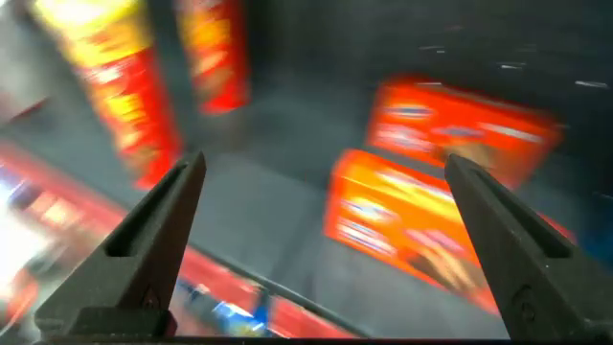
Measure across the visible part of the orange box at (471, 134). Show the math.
Physical size: about 24.2 cm
Opposite edges: (376, 105), (543, 156)
Size in the image = sqrt((543 - 376)^2 + (156 - 105)^2) = 175 px
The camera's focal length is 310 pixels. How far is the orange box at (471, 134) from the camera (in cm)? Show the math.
Distance from the camera = focal length * physical size / size in the image = 310 * 24.2 / 175 = 42.9 cm
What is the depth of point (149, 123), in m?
0.324
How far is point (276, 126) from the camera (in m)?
0.464
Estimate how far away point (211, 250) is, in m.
0.327
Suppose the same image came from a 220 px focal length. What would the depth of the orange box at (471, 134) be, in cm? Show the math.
Distance from the camera = focal length * physical size / size in the image = 220 * 24.2 / 175 = 30.4 cm
